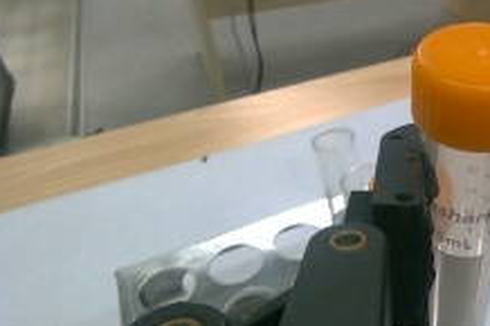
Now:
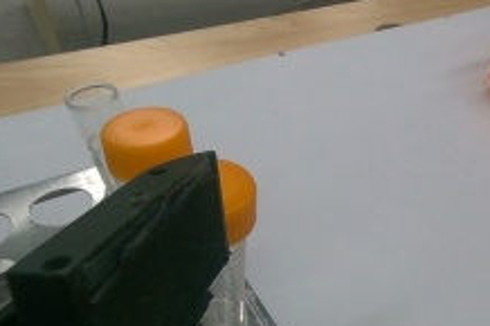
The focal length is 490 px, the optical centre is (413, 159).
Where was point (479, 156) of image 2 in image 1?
out of view
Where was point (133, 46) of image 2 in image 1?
[308, 86]
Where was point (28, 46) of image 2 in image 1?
[199, 87]
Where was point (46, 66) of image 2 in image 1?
[240, 107]
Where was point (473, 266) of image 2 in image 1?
out of view
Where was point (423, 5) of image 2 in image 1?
out of view
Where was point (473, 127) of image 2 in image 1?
out of view
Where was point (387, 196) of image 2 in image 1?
out of view
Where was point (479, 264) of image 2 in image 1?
out of view
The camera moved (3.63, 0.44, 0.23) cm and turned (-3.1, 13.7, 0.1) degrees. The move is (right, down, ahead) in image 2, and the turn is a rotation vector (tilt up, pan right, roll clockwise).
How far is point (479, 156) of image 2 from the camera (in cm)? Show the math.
Same point in image 1: out of view, so can't triangulate
Depth ≈ 35.1 cm
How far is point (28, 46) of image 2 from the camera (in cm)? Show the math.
Same point in image 1: (199, 87)
Lens distortion: too large to triangulate
Depth ≈ 152.9 cm
